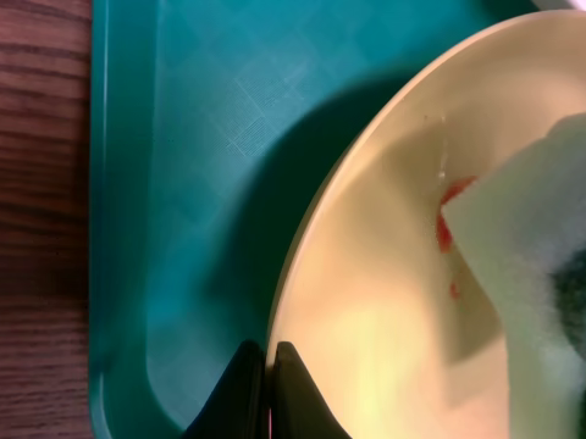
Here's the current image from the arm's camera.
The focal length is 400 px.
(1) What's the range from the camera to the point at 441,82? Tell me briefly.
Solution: Close to 115 millimeters.
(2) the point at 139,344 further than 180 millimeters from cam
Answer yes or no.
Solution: no
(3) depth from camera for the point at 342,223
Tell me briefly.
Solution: It's 118 millimeters away.
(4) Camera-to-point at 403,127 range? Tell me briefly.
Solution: The camera is 120 millimeters from the point at 403,127.
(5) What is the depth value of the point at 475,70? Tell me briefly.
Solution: Roughly 117 millimeters from the viewpoint.
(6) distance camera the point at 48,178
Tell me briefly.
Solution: It's roughly 104 millimeters from the lens.
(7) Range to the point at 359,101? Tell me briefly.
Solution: About 131 millimeters from the camera.
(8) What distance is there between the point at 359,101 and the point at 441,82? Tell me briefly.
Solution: roughly 26 millimeters
